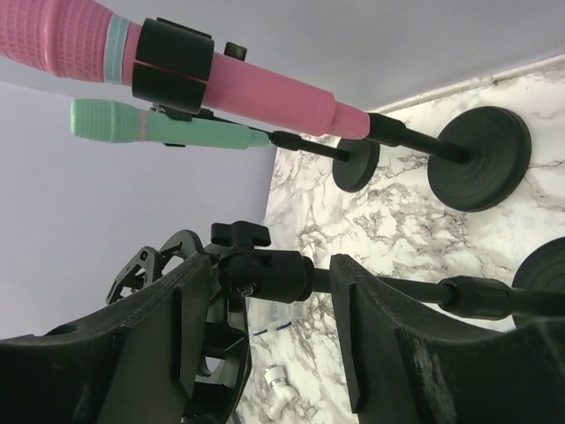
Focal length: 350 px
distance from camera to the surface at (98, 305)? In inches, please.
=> 32.3 inches
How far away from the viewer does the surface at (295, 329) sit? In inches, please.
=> 26.3 inches
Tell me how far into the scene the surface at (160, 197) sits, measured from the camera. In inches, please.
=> 33.9 inches
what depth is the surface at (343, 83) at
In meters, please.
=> 0.480 meters
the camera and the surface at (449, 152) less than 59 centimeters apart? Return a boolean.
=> true
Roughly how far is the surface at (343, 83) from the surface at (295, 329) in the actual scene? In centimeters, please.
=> 45.0 centimeters
